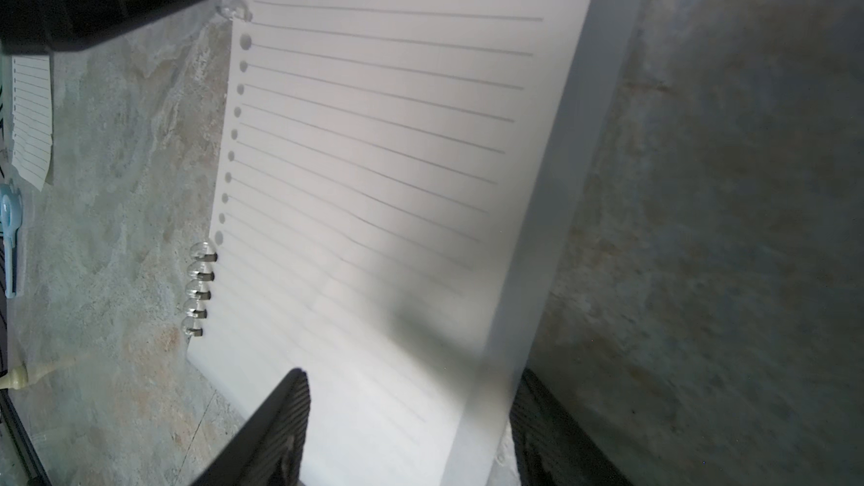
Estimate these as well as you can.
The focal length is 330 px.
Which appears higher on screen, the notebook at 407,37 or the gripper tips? In the image, the notebook at 407,37 appears higher than the gripper tips.
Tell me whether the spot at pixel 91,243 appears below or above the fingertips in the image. The spot at pixel 91,243 appears above the fingertips in the image.
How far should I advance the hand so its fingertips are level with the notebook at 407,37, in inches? Roughly 2.3 inches ahead of the tips.
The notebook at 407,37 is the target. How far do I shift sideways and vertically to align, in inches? Just 0.0 inches to the right and 3.3 inches up.
